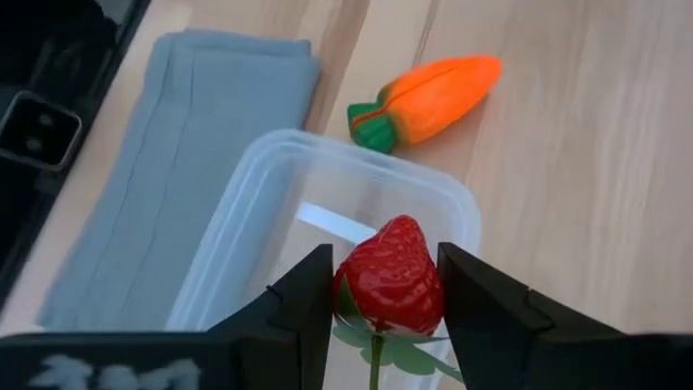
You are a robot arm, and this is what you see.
Operator: Checking: how far is the small red berry at x=390, y=277 from my camera right now?
Robot: ~7.8cm
Operator: Depth to the open tupperware at x=326, y=151, please.
Robot: ~17.7cm
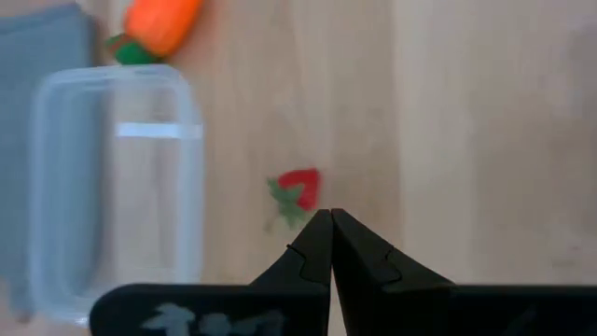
Operator: Checking: how far is the tiny red berry at x=297, y=195 from my camera right now?
Robot: ~21.5cm
Operator: Depth to the point at x=485, y=69, please.
Robot: ~19.3cm
